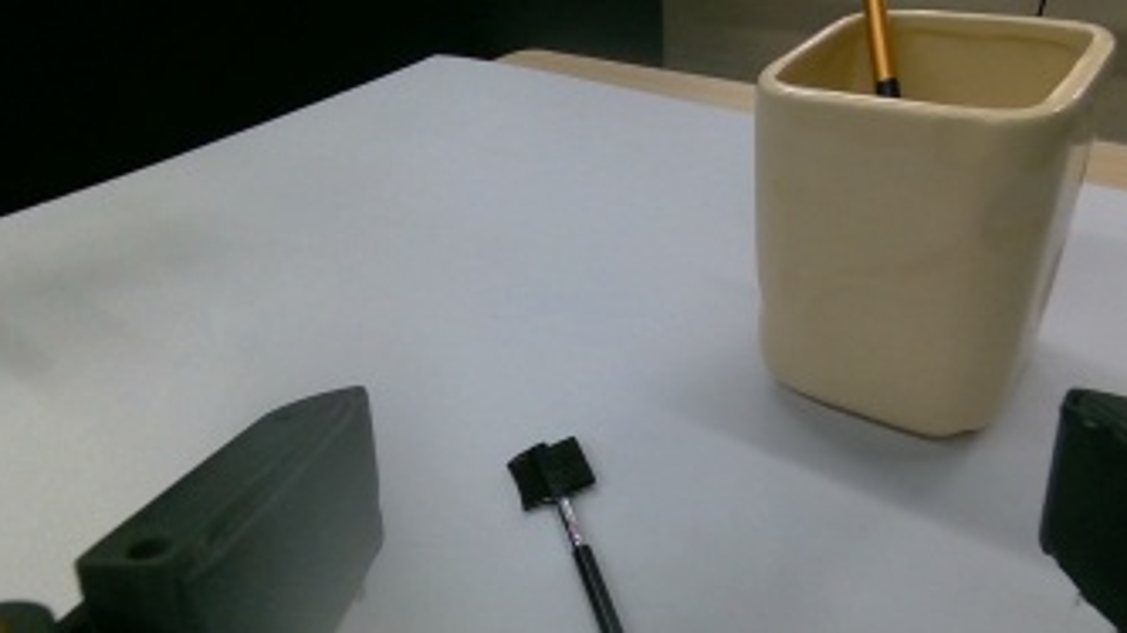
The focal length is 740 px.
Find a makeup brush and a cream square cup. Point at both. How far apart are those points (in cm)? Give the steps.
Makeup brush: pixel (878, 59), depth ≈ 23.3 cm
Cream square cup: pixel (918, 187), depth ≈ 18.4 cm
Offset across the image ≈ 5.3 cm
Depth offset = 23.3 - 18.4 = 4.9 cm
Distance = √(offset across the image² + depth offset²) = √(5.3² + 4.9²) = 7.2 cm
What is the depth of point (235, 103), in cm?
90.2
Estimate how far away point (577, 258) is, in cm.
35.4
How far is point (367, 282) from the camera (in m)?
0.36
